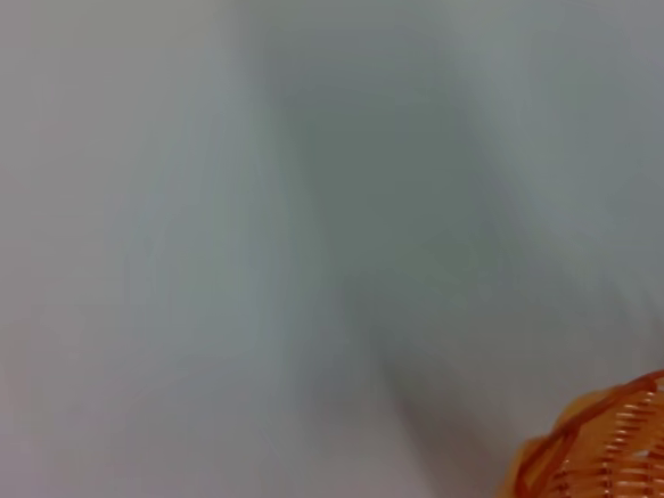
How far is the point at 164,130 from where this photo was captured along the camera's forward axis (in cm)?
27.7

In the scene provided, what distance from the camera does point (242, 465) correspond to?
0.250 metres

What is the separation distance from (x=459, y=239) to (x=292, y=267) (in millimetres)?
83

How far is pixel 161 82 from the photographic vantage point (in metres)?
0.283

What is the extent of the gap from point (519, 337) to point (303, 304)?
103mm

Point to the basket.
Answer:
[607,458]

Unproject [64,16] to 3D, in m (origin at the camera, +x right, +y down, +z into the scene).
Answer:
(-0.106, -0.092, 0.275)

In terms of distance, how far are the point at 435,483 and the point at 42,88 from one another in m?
0.216

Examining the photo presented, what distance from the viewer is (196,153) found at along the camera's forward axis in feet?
0.916

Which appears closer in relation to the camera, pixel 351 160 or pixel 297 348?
pixel 297 348

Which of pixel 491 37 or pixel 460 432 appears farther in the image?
pixel 491 37

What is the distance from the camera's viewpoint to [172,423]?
0.245 metres

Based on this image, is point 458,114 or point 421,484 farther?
point 458,114

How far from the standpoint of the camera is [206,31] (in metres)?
0.298

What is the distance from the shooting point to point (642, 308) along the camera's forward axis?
1.136ft

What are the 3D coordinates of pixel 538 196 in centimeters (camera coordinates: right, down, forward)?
(10.0, -2.6, 34.2)

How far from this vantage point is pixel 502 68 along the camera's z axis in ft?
1.174

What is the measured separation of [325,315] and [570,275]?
5.08 inches
